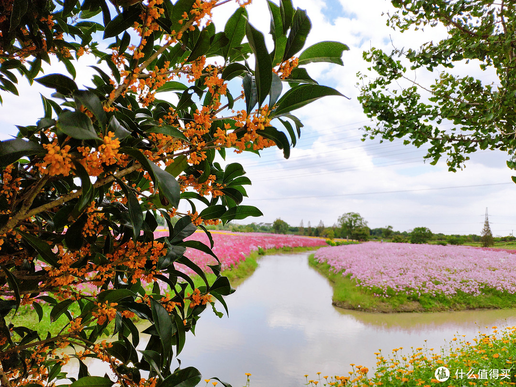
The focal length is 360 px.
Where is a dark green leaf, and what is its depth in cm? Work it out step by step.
Location: (260, 63)
Edges: (250, 24), (261, 105)
Size in the image = sqrt((261 - 250)^2 + (105 - 24)^2) = 82 px
True size: about 9.7 cm
Depth = focal length * true size / size in the image = 360 * 9.7 / 82 = 42.6 cm
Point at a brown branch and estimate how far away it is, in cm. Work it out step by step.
Location: (146, 64)
Edges: (107, 103), (192, 18)
Size in the image = sqrt((192 - 107)^2 + (103 - 18)^2) = 120 px
True size: about 14.9 cm
Depth = focal length * true size / size in the image = 360 * 14.9 / 120 = 44.7 cm
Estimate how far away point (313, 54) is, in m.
0.468
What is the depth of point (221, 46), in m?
0.486
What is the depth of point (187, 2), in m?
0.453
